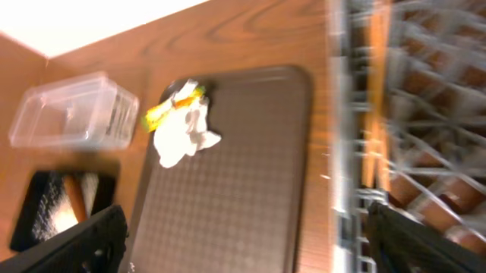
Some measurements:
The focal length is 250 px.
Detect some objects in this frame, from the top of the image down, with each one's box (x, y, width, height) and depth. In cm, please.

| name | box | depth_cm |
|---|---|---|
| metal wire rack | [331, 0, 155, 272] | 29.3 |
| dark gray tray | [121, 66, 190, 207] | 37.1 |
| clear plastic container | [9, 72, 130, 77] | 63.7 |
| white yellow crumpled wrapper | [153, 97, 68, 71] | 41.3 |
| orange stick | [378, 123, 13, 69] | 28.0 |
| orange stick | [64, 176, 23, 46] | 53.3 |

